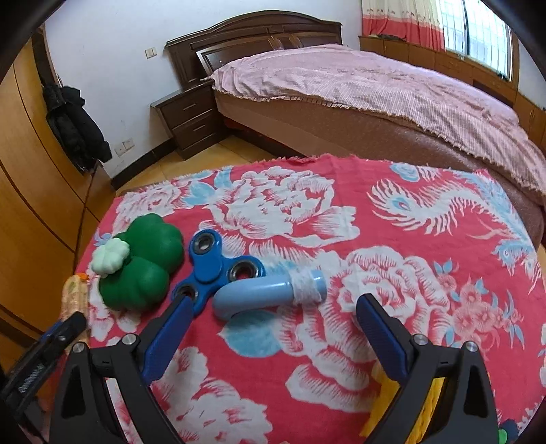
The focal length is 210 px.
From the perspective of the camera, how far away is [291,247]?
0.152 metres

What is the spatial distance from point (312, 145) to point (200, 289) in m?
0.845

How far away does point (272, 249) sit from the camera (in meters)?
0.154

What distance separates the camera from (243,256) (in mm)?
144

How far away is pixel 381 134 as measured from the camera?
0.528 m

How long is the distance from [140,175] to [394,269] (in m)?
1.946

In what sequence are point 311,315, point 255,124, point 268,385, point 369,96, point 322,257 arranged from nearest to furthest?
point 268,385 < point 311,315 < point 322,257 < point 369,96 < point 255,124

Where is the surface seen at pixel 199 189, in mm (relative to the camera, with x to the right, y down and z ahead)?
(-83, -53, 218)

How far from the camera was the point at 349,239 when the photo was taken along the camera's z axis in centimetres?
14.7

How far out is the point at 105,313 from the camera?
14.1 cm

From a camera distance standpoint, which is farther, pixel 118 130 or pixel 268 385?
pixel 118 130

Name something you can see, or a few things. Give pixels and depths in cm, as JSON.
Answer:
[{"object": "blue fidget spinner", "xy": [218, 266], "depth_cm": 14.1}]

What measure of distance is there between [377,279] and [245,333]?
92mm

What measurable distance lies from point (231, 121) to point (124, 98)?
94.5 centimetres

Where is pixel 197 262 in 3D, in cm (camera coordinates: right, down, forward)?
(-5.7, 1.9, 14.7)

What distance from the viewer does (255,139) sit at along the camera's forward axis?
4.084 ft

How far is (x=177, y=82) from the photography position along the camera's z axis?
1.248 meters

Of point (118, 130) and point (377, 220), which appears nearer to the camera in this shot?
point (377, 220)
